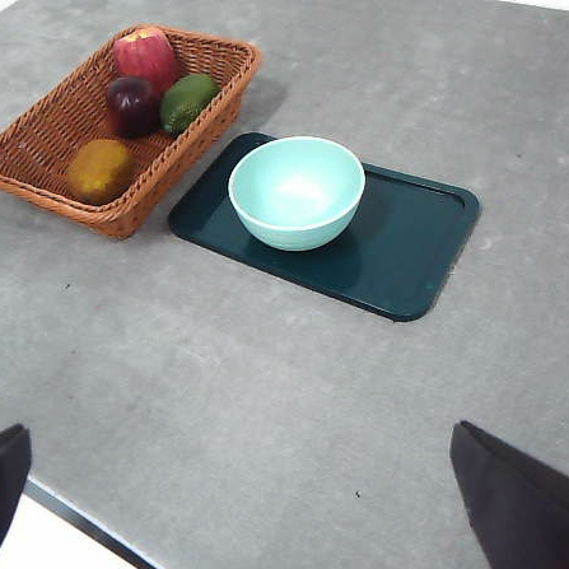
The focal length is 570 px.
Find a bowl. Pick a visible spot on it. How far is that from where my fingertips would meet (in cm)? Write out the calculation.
Where the fingertips would meet: pixel (244, 441), depth ≈ 12.3 cm
Bowl: pixel (297, 187), depth ≈ 55.9 cm
Forward = object depth − fingertip depth = 55.9 − 12.3 = 43.6 cm
Right of the fingertips ≈ 5.4 cm
Down from the fingertips ≈ -14.3 cm
Total distance = √(forward² + right² + down²) = √(43.6² + 5.4² + (-14.3)²) = 46.2 cm
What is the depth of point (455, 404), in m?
0.426
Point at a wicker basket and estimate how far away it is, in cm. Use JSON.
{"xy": [24, 162], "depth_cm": 61.8}
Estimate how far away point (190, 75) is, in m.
0.628
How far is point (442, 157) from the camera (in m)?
0.585
